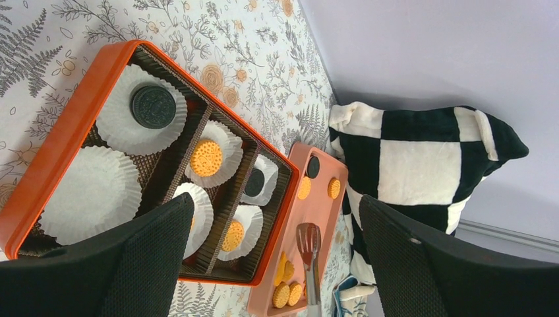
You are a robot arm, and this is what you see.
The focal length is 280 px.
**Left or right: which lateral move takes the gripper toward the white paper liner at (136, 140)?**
Left.

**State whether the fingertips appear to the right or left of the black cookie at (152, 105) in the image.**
Right.

